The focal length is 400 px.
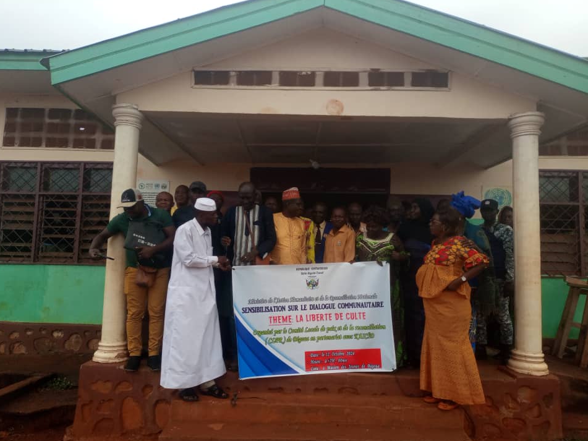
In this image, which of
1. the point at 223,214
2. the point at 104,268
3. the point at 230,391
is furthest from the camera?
the point at 104,268

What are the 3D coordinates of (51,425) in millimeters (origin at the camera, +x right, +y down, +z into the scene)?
(-2701, 2282, 4454)

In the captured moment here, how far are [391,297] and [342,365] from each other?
809 mm

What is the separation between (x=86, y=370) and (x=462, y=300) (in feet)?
11.2

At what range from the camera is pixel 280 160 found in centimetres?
634

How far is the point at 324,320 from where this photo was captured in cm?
386

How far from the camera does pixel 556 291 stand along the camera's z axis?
593 cm

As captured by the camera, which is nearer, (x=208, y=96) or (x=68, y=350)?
(x=208, y=96)

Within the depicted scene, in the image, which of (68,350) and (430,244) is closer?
(430,244)

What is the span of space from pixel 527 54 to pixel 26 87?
21.8 ft

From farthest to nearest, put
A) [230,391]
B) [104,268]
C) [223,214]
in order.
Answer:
[104,268]
[223,214]
[230,391]

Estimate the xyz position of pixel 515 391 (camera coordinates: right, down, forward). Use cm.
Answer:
(203, 157, 371)

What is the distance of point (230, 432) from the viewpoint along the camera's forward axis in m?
3.31

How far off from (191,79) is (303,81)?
1136 millimetres

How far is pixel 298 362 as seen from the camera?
3770mm

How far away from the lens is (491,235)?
4459mm

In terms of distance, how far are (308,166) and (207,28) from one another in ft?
10.00

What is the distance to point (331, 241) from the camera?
434 centimetres

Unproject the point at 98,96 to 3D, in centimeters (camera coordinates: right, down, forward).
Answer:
(-202, -128, 417)

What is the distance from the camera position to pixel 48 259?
6160mm

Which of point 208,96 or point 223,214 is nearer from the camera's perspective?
point 208,96

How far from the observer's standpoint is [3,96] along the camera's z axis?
6.38 metres

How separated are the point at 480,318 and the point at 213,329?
2.82 metres
